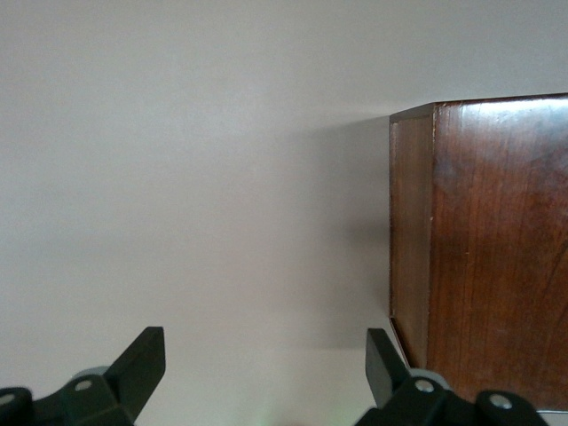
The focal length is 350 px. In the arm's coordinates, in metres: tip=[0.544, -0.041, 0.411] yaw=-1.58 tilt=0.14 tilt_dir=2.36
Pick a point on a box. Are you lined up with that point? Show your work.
Box: pixel (488, 240)
Going straight down, the gripper lands at: (304, 207)
Gap right in the image ≈ 0.196 m
Gap up in the image ≈ -0.001 m
Image right, in the arm's axes = (cos(yaw), sin(yaw)) = (cos(-1.58), sin(-1.58)) = (-0.009, -1.000)
Image up, in the arm's axes = (-sin(yaw), cos(yaw)) = (1.000, -0.009)
Move = gap right · image right + gap up · image up = 0.196 · (-0.009, -1.000) + (-0.001) · (1.000, -0.009) = (-0.003, -0.196) m
Goal = tip + move = (0.544, -0.041) + (-0.003, -0.196) = (0.541, -0.237) m
Length of the move = √((-0.003)² + (-0.196)²) = 0.196 m
Lined up (within 0.02 m)? 0.196 ≥ 0.02, so no
